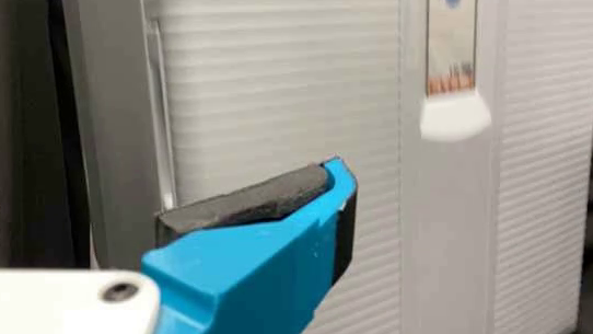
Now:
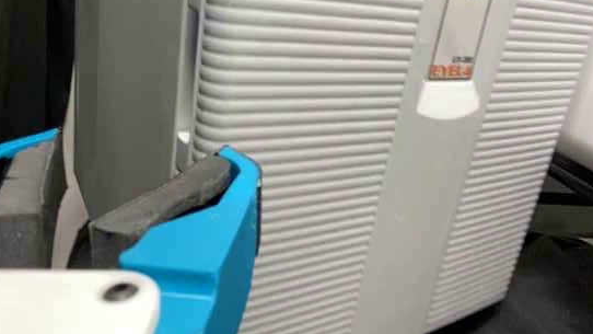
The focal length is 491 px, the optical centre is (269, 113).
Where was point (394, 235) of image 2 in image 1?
[427, 272]
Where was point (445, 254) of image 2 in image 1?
[494, 287]
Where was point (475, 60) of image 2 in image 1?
[475, 70]
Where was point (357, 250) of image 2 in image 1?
[387, 294]
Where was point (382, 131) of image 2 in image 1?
[387, 158]
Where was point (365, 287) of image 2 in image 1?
out of view
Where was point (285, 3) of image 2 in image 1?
[251, 38]
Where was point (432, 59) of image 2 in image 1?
[426, 74]
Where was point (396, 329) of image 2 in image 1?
out of view
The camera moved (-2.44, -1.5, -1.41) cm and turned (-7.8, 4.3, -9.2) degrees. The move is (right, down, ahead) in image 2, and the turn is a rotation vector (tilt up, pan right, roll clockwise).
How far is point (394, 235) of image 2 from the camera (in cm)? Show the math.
Match in image 1: (427, 272)
Lens distortion: small
Without the rotation = (427, 272) rotated by (7.8, -4.3, 9.2) degrees = (362, 218)
Shift in x = 362 − 394 = -32 px
Pixels from centre = 362 − 269 = 93 px
Depth = (focal length × move right − pixels from centre × move ahead) / shift = (491 × (-2.44) − 93 × (-1.41)) / (-32) = (-1198.04 − (-131.13)) / (-32) = -1066.91 / (-32) = 33.3 cm
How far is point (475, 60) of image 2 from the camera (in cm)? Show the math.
Match in image 1: (475, 70)
Lens distortion: small
Without the rotation = (475, 70) rotated by (7.8, -4.3, 9.2) degrees = (445, 34)
Shift in x = 445 − 475 = -30 px
Pixels from centre = 445 − 269 = 176 px
Depth = (focal length × move right − pixels from centre × move ahead) / shift = (491 × (-2.44) − 176 × (-1.41)) / (-30) = (-1198.04 − (-248.16)) / (-30) = -949.88 / (-30) = 31.7 cm
